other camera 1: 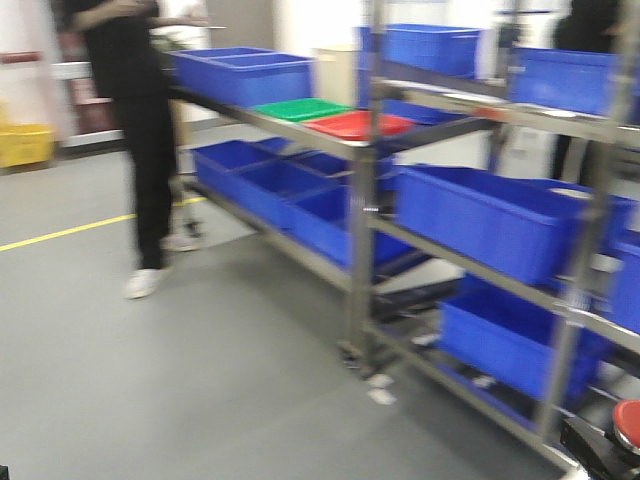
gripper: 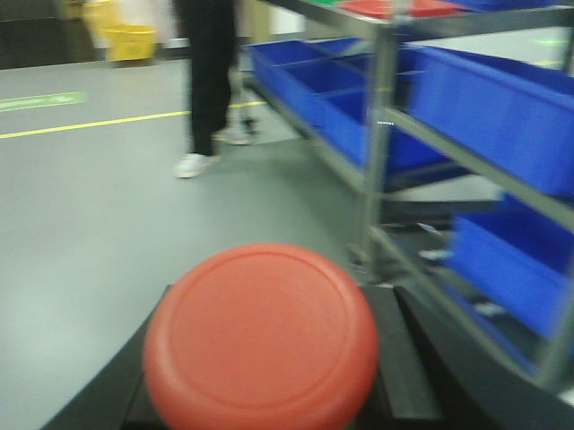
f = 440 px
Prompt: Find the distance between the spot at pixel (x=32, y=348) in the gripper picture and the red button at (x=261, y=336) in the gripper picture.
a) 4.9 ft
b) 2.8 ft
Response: a

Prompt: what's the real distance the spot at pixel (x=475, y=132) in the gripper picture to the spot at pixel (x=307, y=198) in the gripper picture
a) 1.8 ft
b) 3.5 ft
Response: b

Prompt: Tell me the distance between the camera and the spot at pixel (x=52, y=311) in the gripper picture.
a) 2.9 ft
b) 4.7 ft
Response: b

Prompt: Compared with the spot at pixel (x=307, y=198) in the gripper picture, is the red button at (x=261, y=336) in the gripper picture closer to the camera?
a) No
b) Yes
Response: b

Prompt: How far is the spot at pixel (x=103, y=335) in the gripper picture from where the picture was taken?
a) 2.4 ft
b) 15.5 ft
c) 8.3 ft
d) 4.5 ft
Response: d

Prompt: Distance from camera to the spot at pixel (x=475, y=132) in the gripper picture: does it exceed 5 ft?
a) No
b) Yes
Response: a

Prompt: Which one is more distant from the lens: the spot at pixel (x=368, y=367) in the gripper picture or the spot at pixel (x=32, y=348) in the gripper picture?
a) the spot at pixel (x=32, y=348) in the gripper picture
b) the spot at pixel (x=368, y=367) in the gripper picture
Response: a

